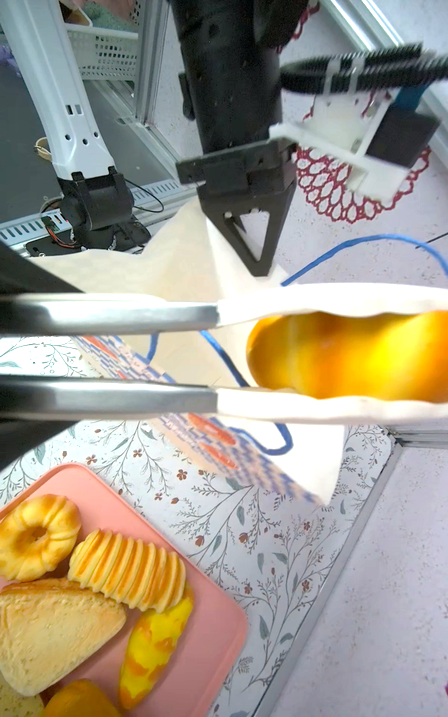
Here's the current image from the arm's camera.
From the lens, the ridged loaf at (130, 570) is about 320 millimetres away.
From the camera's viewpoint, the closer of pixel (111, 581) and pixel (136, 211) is pixel (111, 581).
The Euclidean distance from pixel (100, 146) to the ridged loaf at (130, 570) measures 551 millimetres.
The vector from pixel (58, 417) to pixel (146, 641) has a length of 440 millimetres.
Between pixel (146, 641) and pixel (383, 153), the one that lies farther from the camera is pixel (146, 641).
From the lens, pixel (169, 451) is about 429 millimetres away.
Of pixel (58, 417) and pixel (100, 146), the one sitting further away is pixel (100, 146).
